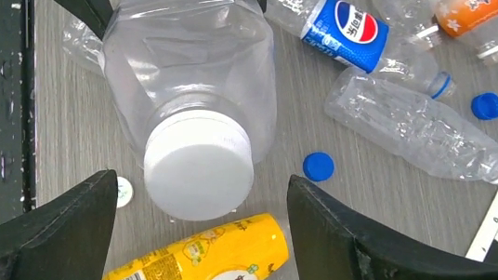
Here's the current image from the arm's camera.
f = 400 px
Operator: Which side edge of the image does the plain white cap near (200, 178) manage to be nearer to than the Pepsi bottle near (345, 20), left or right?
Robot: left
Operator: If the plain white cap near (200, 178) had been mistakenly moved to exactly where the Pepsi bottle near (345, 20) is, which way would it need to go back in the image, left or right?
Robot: left
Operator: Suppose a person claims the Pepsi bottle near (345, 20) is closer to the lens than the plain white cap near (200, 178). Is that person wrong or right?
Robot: wrong
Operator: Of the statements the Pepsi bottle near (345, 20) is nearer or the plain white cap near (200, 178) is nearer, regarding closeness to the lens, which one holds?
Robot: the plain white cap is nearer
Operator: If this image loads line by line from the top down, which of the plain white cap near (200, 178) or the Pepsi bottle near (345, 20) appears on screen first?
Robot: the Pepsi bottle
